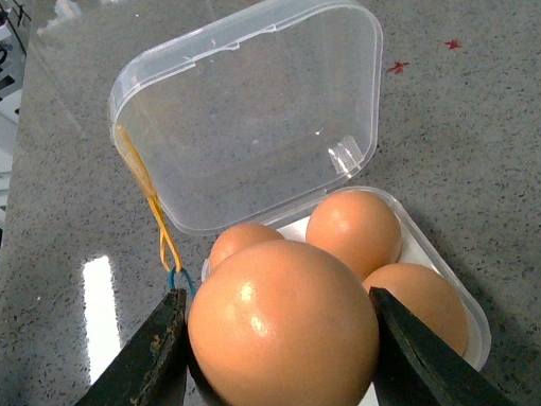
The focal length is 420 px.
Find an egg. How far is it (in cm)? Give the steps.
Position in the image: (283, 336)
Edges: (200, 371), (372, 308)
Size in the image = sqrt((372 - 200)**2 + (371 - 308)**2) = 183 px
True size ~ 3.7 cm
Depth = focal length * true size / size in the image = 420 * 3.7 / 183 = 8.5 cm
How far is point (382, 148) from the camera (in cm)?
27.2
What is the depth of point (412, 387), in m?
0.07
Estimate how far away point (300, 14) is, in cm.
13.3
